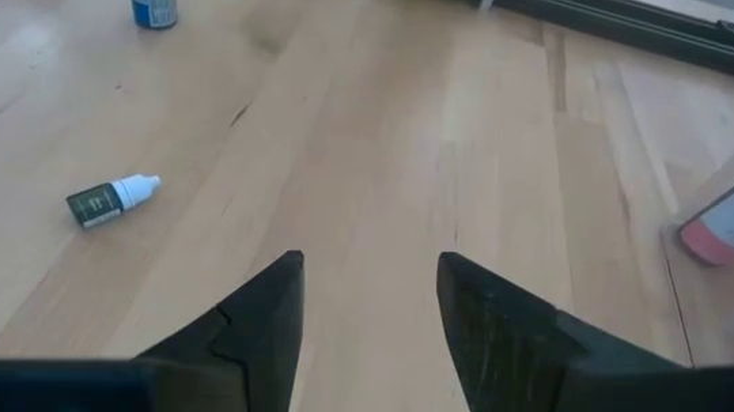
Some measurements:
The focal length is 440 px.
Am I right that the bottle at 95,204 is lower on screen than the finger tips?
no
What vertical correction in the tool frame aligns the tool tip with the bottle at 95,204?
down: 2 cm
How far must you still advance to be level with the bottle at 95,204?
12 cm
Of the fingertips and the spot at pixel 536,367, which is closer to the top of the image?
the fingertips
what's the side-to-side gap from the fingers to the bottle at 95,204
left: 13 cm
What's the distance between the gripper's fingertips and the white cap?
18 cm
